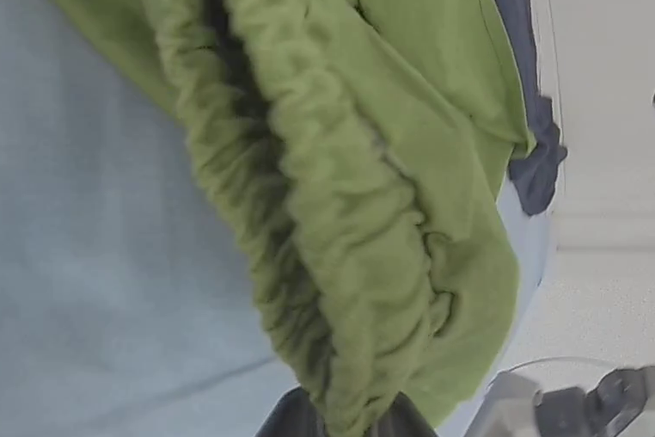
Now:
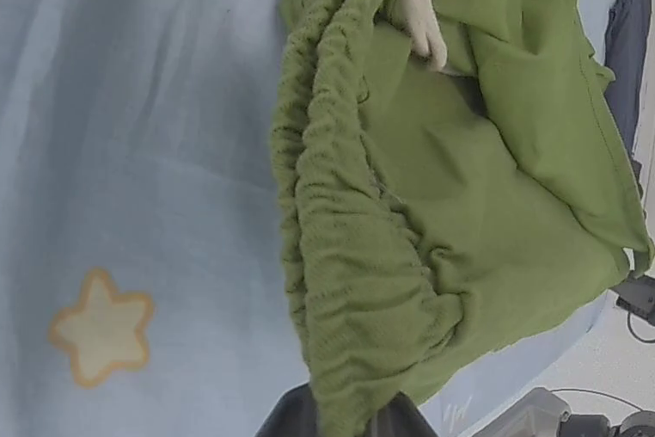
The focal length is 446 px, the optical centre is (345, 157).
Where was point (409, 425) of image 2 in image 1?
on the gripper
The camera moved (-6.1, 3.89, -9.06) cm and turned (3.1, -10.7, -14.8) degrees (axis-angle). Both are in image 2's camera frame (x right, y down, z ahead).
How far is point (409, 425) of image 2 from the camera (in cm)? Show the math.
In image 1: it moves with the camera, so can't triangulate
Estimated depth: about 7.2 cm
